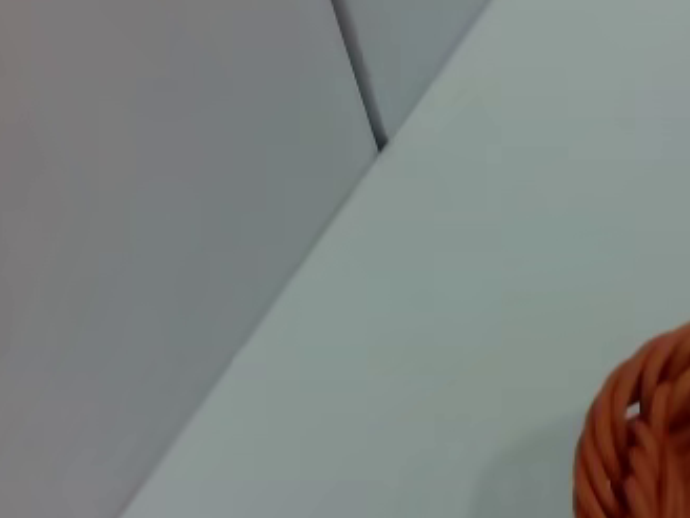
- How far into the scene is the point at [506, 206], counting from the camera? In centimeters, please. Tell me briefly.
- Somewhere near 39.3 cm.
- Range to the point at [586, 30]? In centimeters, please. Tell me briefly.
- It's roughly 42.6 cm from the lens.
- How much extra depth does the point at [600, 114] have over the point at [506, 424]? In centimeters, please. Tell me briefly.
- 5.3 cm.
